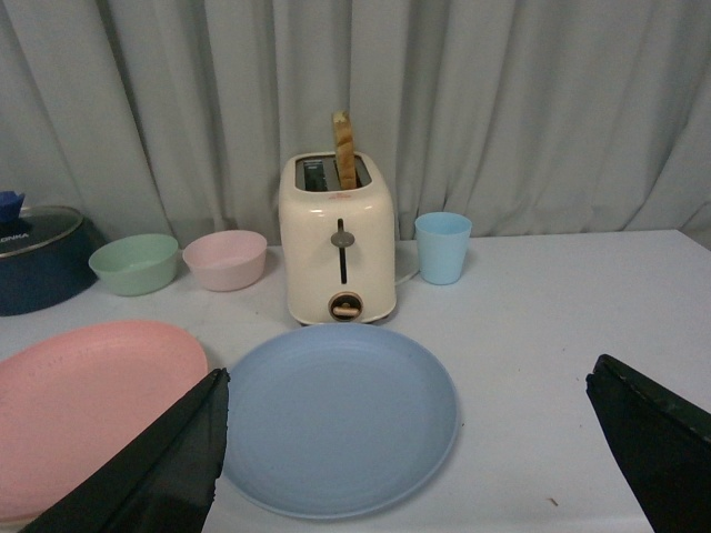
Tell me how far into the scene the blue plate near x=339, y=416 sits, measured from the camera. about 41 cm
Which is nearer in depth, pixel x=473, y=471 or pixel x=379, y=66? pixel x=473, y=471
Measure the straight-line distance from the blue plate near x=339, y=416 to pixel x=187, y=325. about 25 cm
